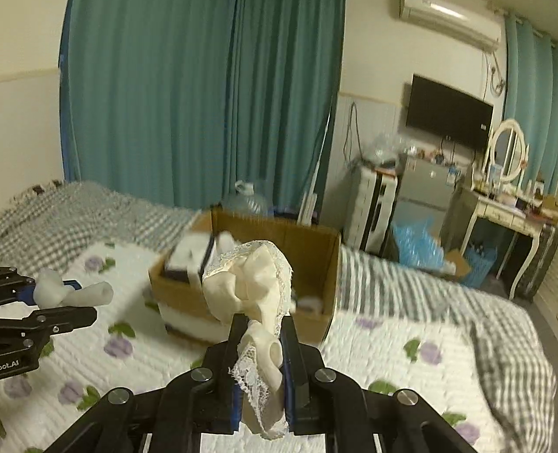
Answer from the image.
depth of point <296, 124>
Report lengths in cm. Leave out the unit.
215.3

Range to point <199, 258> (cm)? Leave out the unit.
31.3

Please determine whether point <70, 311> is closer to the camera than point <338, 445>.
no

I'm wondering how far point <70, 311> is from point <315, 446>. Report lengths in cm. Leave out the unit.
27.1

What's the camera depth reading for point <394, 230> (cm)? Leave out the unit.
158.9

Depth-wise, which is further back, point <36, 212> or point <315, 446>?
point <36, 212>

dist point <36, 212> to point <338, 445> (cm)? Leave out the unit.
99.0

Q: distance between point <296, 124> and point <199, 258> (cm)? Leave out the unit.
206.2

